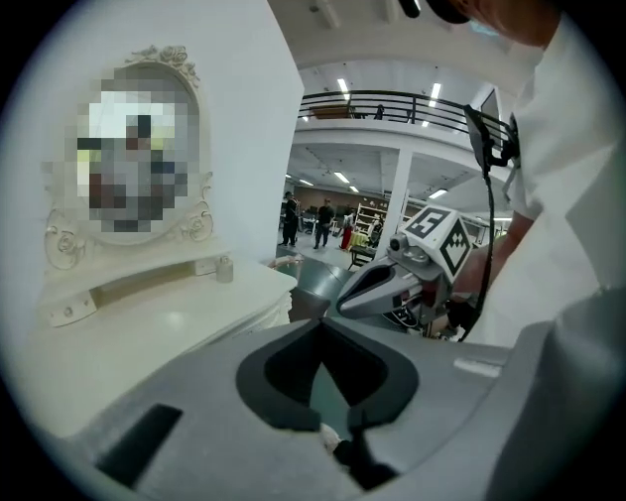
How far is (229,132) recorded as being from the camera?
0.566 meters

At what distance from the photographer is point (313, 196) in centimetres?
541.4

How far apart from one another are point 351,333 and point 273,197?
1.100 metres

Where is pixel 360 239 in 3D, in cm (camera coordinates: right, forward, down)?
(158.7, 485.6, -36.4)

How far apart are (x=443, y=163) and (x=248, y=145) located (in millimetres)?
3154

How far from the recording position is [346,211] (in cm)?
532.2

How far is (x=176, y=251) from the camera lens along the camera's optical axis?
0.482 meters

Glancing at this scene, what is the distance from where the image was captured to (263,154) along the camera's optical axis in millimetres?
818

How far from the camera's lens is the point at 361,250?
3.400 meters

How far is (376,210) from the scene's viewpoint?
194.37 inches

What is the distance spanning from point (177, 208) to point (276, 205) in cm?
71.4

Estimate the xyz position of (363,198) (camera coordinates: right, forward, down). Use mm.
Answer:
(1866, 5210, -1909)

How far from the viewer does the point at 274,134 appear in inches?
32.56

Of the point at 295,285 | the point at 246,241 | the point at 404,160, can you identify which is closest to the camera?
the point at 295,285

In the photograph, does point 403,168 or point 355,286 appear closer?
point 355,286

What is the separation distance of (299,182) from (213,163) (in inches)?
192.06

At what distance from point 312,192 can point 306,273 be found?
3.692m

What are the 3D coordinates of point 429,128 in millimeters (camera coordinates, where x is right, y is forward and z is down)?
(1935, 1692, -2040)

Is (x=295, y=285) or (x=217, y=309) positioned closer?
(x=217, y=309)

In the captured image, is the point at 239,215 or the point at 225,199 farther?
the point at 239,215

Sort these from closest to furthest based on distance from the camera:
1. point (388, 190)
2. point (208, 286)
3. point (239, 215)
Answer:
point (208, 286) < point (239, 215) < point (388, 190)

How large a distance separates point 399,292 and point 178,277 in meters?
0.729

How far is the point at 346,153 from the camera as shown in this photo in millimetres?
3238
